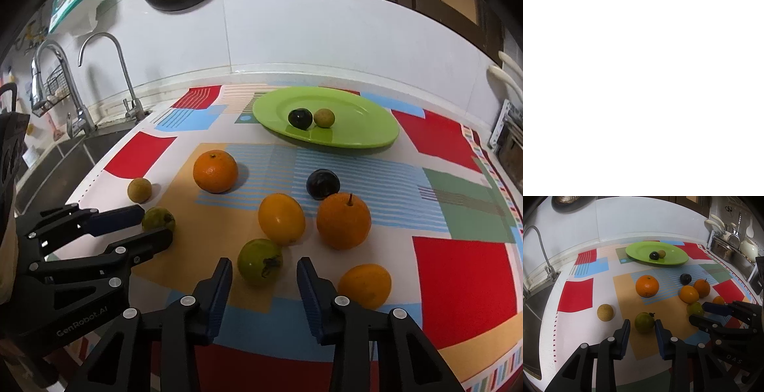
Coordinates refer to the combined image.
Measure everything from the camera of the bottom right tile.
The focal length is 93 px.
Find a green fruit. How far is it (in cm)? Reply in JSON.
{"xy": [644, 322], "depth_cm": 11.1}
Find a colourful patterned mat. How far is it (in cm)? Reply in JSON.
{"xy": [577, 294], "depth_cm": 16.5}
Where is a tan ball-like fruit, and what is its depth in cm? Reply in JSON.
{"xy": [605, 312], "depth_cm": 12.3}
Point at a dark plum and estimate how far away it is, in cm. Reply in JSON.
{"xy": [654, 255], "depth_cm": 23.9}
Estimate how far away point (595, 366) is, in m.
0.087
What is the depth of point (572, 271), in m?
0.213
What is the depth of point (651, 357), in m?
0.103
